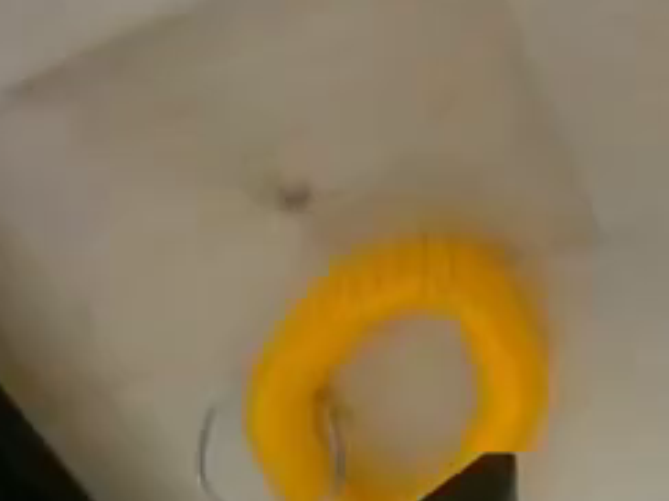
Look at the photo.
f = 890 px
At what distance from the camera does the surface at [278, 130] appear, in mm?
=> 127 mm
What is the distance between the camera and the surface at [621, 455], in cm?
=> 13.1 cm
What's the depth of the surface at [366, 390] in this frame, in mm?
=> 142 mm
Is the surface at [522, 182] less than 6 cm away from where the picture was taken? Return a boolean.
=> false
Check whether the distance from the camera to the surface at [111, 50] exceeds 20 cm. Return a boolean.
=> false
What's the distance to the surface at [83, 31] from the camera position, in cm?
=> 13.1 cm
